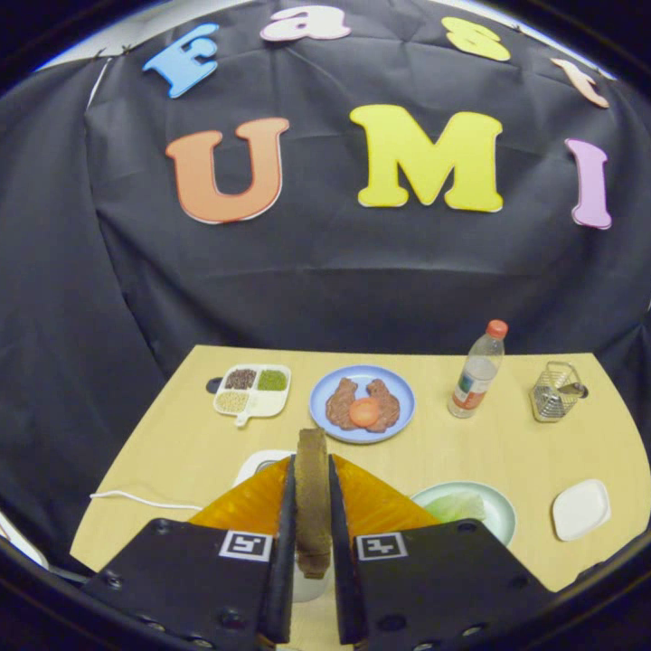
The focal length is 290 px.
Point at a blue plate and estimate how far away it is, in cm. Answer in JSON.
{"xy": [364, 373], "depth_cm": 60.4}
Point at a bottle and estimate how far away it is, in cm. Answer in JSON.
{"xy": [485, 358], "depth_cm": 41.0}
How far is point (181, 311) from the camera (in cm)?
78.0
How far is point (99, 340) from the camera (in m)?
0.655
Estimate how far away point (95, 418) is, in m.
0.627
